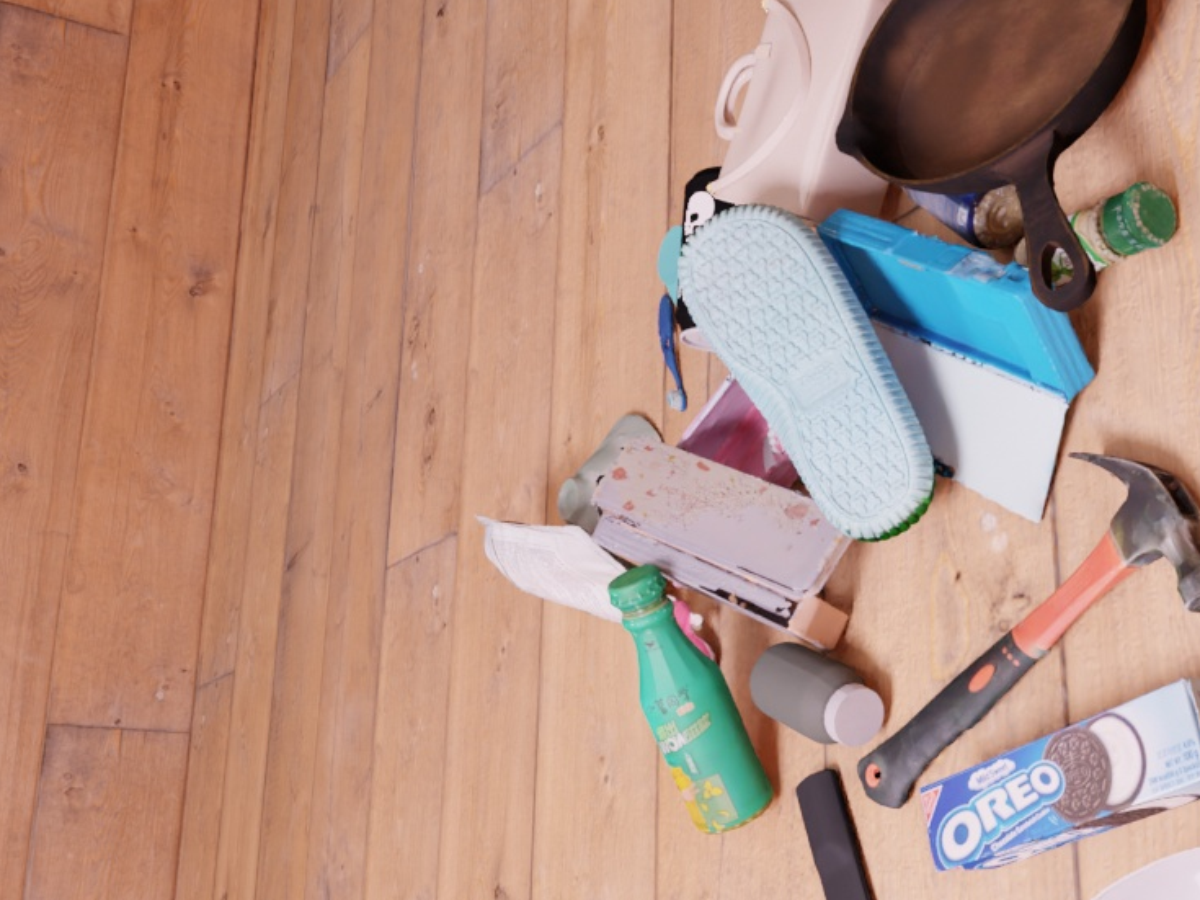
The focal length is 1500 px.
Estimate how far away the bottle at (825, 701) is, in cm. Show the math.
Edges: (755, 662), (882, 728)
Real size ≈ 10.5 cm
Size in pixels = sqrt((882 - 755)^2 + (728 - 662)^2) = 143 px
Depth = focal length * real size / size in pixels = 1500 * 10.5 / 143 = 110.1 cm
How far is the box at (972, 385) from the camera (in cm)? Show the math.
Edges: (885, 220), (1036, 522)
Real size ≈ 23.3 cm
Size in pixels = sqrt((1036 - 885)^2 + (522 - 220)^2) = 338 px
Depth = focal length * real size / size in pixels = 1500 * 23.3 / 338 = 103.4 cm
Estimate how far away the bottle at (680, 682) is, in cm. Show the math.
Edges: (627, 570), (740, 825)
Real size ≈ 21.4 cm
Size in pixels = sqrt((740 - 627)^2 + (825 - 570)^2) = 279 px
Depth = focal length * real size / size in pixels = 1500 * 21.4 / 279 = 115.1 cm
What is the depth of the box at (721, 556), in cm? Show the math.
Edges: (592, 500), (848, 619)
Real size ≈ 21.8 cm
Size in pixels = sqrt((848 - 592)^2 + (619 - 500)^2) = 282 px
Depth = focal length * real size / size in pixels = 1500 * 21.8 / 282 = 116.0 cm
